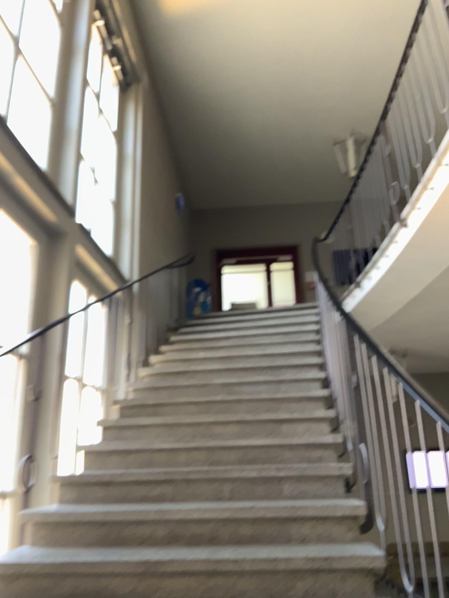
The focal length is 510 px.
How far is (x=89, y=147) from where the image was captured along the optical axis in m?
4.47

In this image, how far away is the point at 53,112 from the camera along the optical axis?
159 inches

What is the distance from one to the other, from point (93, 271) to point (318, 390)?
87.7 inches

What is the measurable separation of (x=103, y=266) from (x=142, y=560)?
9.59ft

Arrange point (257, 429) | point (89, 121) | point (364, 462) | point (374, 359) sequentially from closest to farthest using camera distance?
point (374, 359) < point (364, 462) < point (257, 429) < point (89, 121)

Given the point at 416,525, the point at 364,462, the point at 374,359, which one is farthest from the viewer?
the point at 364,462

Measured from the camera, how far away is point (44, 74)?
3887 millimetres

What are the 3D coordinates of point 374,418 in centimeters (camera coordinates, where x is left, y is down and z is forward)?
(-61, 51, 206)

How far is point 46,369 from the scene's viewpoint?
137 inches

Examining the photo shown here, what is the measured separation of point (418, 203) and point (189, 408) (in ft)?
7.12

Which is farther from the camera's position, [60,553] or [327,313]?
[327,313]

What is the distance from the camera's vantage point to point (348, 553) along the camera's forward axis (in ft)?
6.54

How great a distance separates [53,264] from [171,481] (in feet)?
6.03

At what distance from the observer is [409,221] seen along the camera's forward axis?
3752 mm

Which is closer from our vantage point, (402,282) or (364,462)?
(364,462)

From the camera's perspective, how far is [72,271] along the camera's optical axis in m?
4.37

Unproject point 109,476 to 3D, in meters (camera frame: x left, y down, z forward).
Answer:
(0.65, 1.05, 2.89)

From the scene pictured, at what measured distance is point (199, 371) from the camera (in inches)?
170

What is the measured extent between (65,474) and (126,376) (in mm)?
1360

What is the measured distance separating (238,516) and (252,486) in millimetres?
448

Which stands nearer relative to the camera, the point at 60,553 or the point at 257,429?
the point at 60,553

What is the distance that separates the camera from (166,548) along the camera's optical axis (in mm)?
2260

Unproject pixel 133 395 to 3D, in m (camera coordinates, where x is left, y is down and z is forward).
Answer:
(0.70, 0.79, 3.90)
